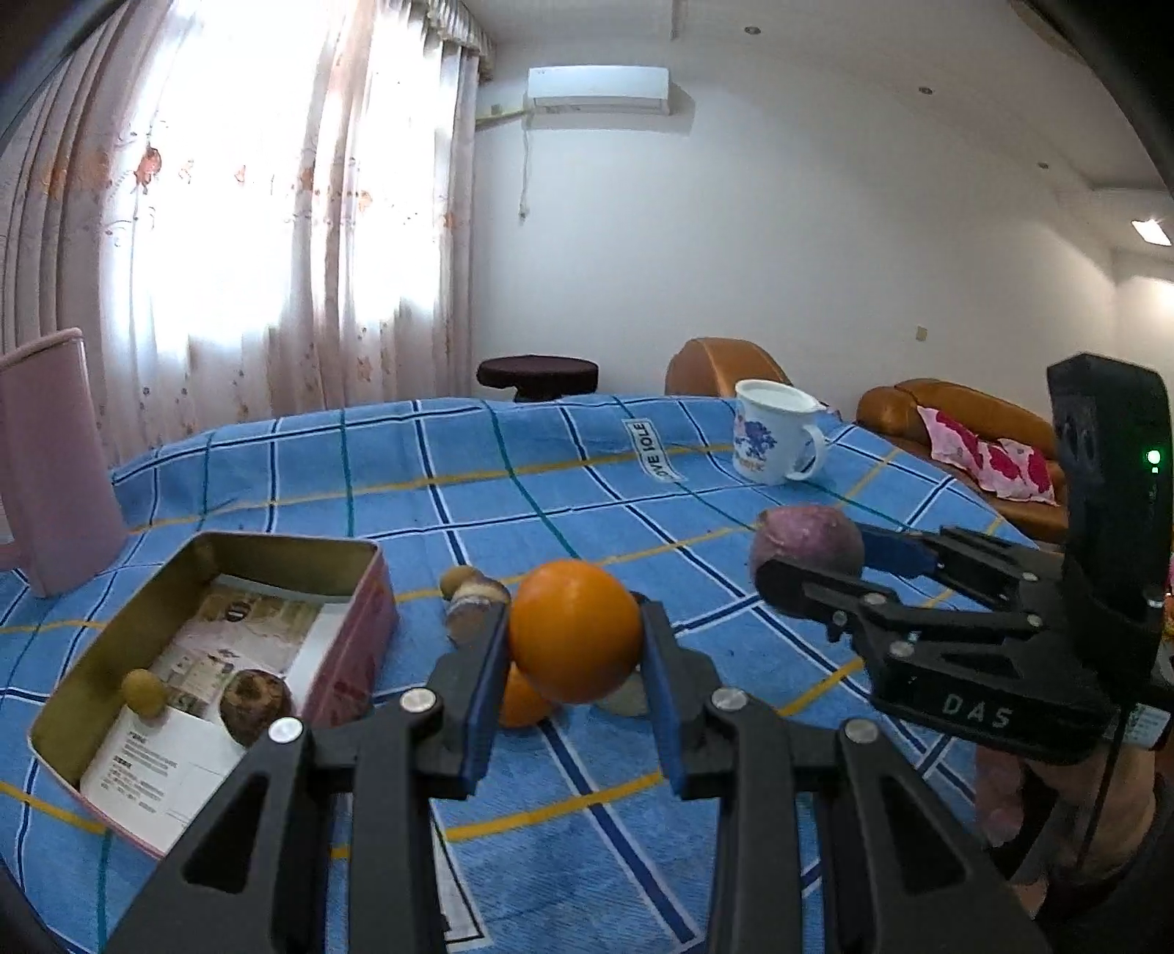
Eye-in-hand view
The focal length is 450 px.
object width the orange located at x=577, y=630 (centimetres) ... 3.2
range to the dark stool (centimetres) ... 204.0
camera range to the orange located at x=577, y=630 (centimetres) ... 9.9
